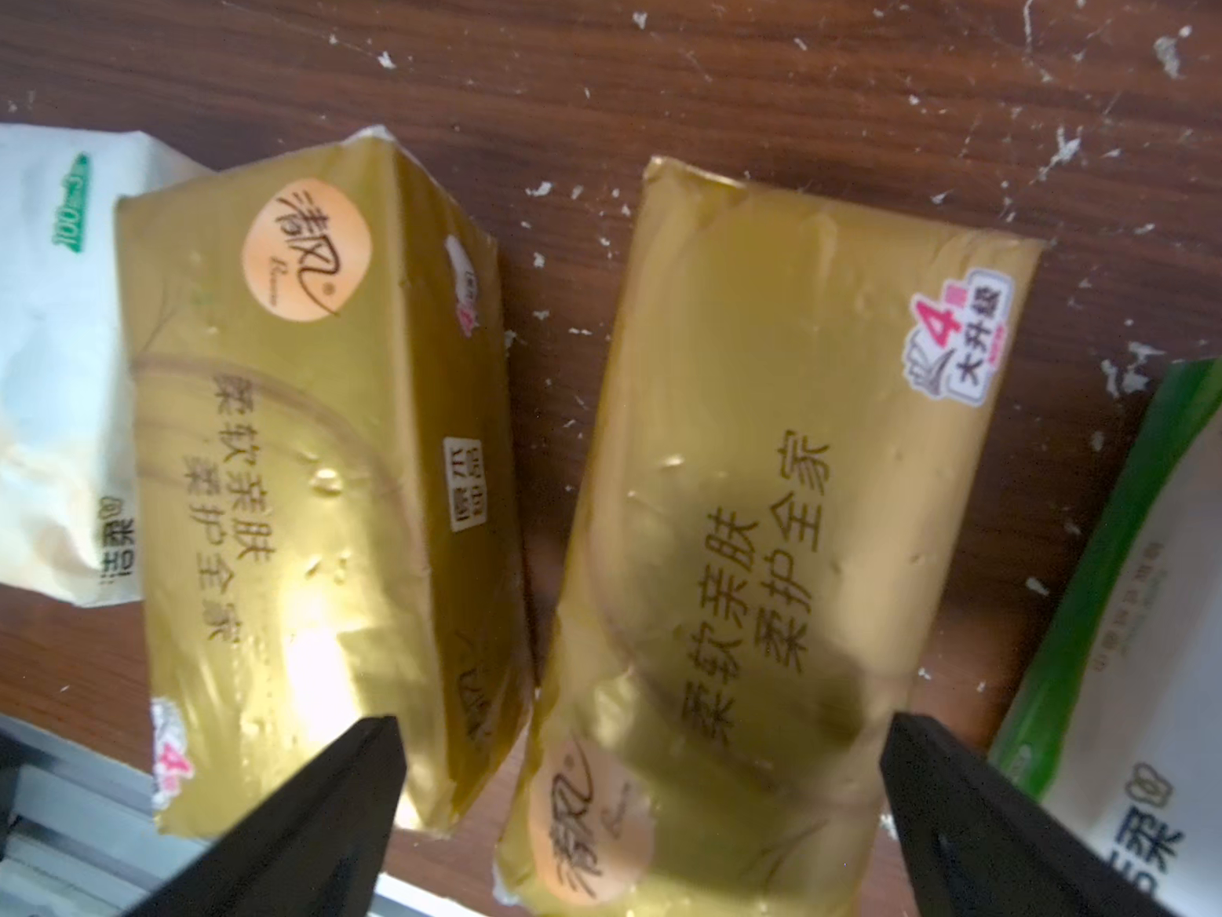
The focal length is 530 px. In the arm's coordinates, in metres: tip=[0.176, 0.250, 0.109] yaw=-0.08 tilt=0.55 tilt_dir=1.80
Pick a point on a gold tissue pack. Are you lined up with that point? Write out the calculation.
Gold tissue pack: pixel (783, 505)
Spot straight below the gripper: (635, 714)
Offset right in the picture ≈ 0.030 m
Offset up in the picture ≈ 0.041 m
Picture right, in the arm's axes = (cos(yaw), sin(yaw)) = (cos(-0.08), sin(-0.08)) = (0.997, -0.080)
Picture up, in the arm's axes = (-sin(yaw), cos(yaw)) = (0.080, 0.997)
Move = offset right × picture right + offset up × picture up = 0.030 × (0.997, -0.080) + 0.041 × (0.080, 0.997) = (0.033, 0.038) m
New position = tip + move = (0.176, 0.250) + (0.033, 0.038) = (0.209, 0.288) m
Length of the move = √(0.033² + 0.038²) = 0.050 m
Lined up (within 0.02 m)? 0.050 ≥ 0.02, so no
